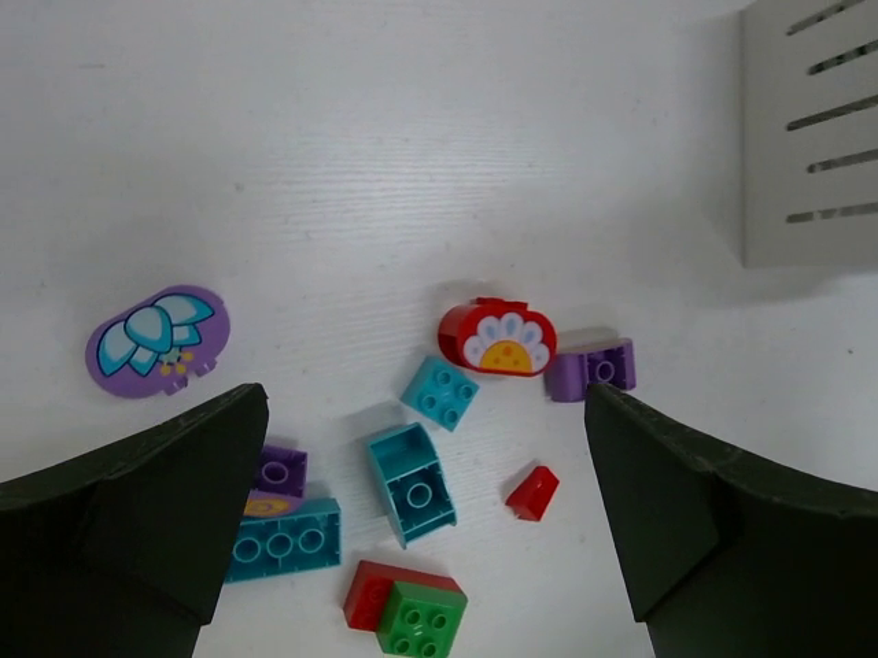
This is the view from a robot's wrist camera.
Prompt: Which side of the image would the green brick at pixel (x=421, y=616) move toward on its way to the purple brick at pixel (x=281, y=465), the left or the right?
Response: left

Prompt: With respect to the image's vertical axis, is the purple brick at pixel (x=281, y=465) displaced down or up from the green brick at pixel (x=421, y=616)?
Response: up

